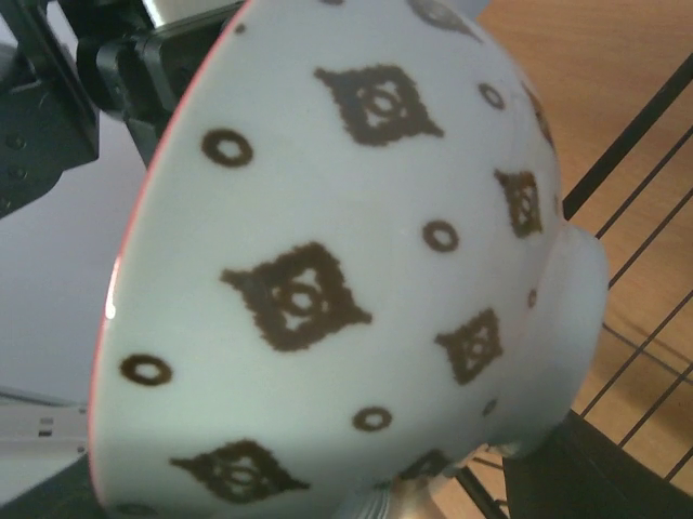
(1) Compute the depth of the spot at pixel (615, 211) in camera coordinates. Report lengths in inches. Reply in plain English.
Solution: The depth of the spot at pixel (615, 211) is 13.8 in.
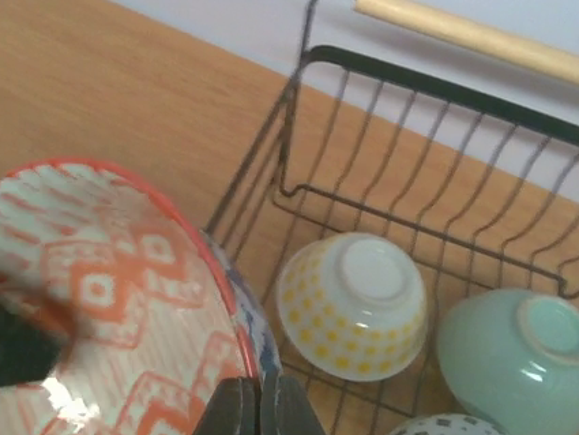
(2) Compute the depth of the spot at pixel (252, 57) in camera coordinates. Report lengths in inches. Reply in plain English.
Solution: The depth of the spot at pixel (252, 57) is 24.3 in.
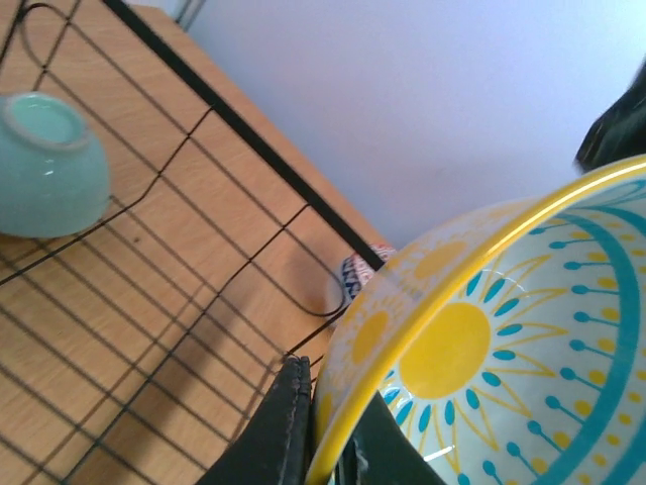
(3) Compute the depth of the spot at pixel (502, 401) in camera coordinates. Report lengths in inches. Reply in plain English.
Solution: The depth of the spot at pixel (502, 401) is 5.4 in.
